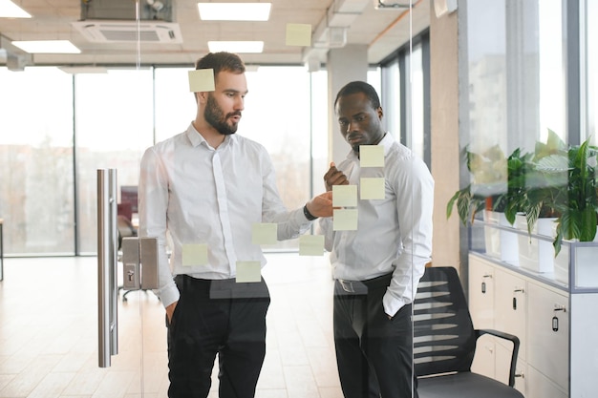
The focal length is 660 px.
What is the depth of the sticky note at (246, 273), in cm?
252.5
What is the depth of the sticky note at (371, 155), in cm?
259.4
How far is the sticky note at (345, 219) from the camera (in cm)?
257.4
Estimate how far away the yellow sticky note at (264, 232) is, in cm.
251.4
